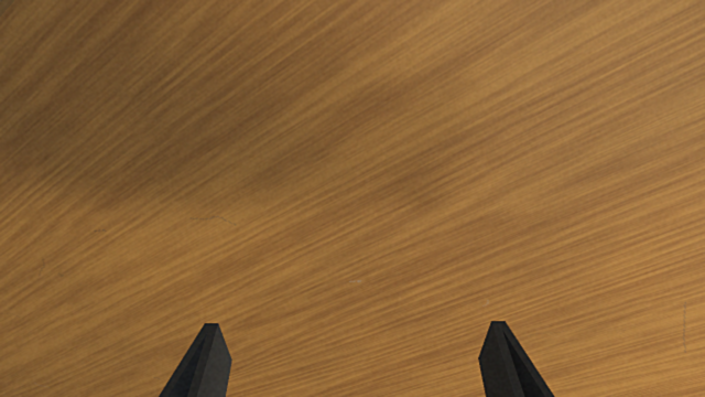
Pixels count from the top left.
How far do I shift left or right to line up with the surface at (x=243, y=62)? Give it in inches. About 1.1in left, I think.
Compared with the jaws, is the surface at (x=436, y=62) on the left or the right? The answer is right.
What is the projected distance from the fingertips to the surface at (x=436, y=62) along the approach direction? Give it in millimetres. 47mm or so.
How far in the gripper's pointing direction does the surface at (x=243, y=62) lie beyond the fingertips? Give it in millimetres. 48mm ahead.
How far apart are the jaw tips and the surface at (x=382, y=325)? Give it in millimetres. Looks like 86mm.
